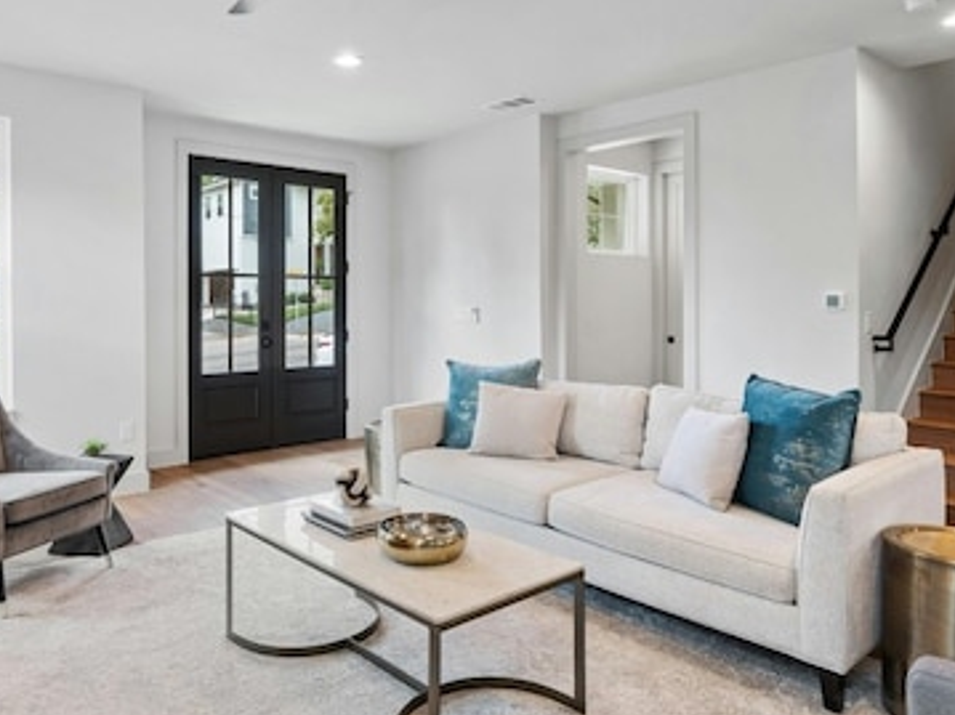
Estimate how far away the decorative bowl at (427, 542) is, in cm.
235.7
